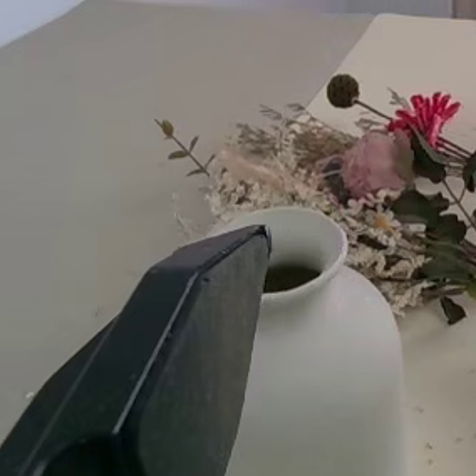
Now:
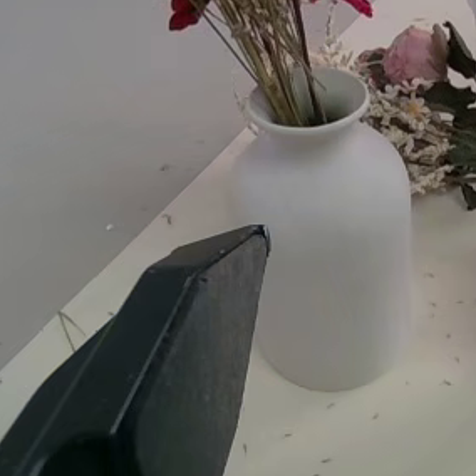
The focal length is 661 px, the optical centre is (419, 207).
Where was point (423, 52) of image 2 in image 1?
[385, 160]
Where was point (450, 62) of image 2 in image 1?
[415, 168]
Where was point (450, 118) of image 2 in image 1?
[422, 228]
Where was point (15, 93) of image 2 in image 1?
out of view
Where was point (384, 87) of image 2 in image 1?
[347, 202]
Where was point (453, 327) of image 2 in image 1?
[456, 473]
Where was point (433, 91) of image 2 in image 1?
[401, 201]
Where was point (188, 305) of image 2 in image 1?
on the gripper
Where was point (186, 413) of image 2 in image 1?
on the gripper
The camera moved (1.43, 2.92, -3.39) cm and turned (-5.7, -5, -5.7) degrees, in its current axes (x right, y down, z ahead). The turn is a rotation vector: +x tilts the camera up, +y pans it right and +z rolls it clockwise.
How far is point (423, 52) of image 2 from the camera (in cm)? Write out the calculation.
Same point in image 1: (385, 160)
Lens distortion: small
With the camera's turn undone = (385, 160) rotated by (5.7, 5, 5.7) degrees = (451, 93)
Parallax in y = 93 - 52 = 41 px
Pixels from centre = 93 - 207 = -114 px
Depth = (focal length · move down - pixels from centre · move ahead) / parallax = (661 · 2.92 - (-114) · (-3.39)) / 41 = (1930.12 - 386.46) / 41 = 1543.66 / 41 = 37.7 cm
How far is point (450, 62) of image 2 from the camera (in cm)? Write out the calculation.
Same point in image 1: (415, 168)
Lens distortion: small
With the camera's turn undone = (415, 168) rotated by (5.7, 5, 5.7) degrees = (480, 104)
Parallax in y = 104 - 62 = 42 px
Pixels from centre = 104 - 207 = -103 px
Depth = (focal length · move down - pixels from centre · move ahead) / parallax = (661 · 2.92 - (-103) · (-3.39)) / 42 = (1930.12 - 349.17) / 42 = 1580.95 / 42 = 37.6 cm
